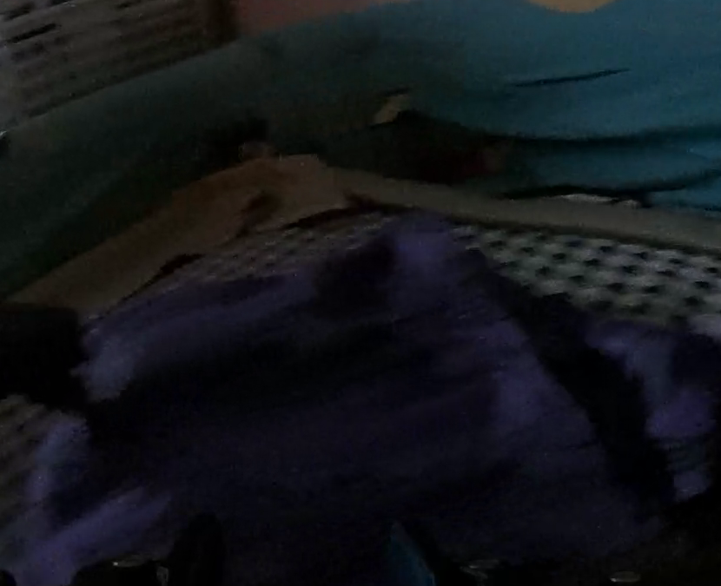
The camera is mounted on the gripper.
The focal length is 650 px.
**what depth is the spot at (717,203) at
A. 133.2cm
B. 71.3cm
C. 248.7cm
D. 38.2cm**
D

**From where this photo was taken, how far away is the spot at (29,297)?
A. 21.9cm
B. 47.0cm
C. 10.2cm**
B

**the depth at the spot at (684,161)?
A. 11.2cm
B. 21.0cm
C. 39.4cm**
C

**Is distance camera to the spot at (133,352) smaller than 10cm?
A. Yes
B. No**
B

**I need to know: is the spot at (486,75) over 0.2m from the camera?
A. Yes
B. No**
A

